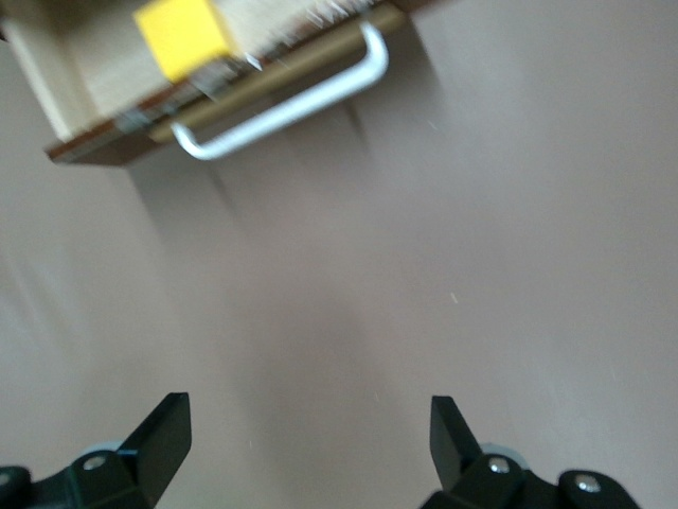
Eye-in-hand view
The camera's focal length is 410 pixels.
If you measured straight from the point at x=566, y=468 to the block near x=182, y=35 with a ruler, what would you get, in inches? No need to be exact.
About 22 inches, straight-line.

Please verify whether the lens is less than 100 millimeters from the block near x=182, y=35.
No

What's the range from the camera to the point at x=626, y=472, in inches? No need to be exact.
Approximately 18 inches.

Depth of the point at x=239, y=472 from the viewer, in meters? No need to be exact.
Looks like 0.51 meters.

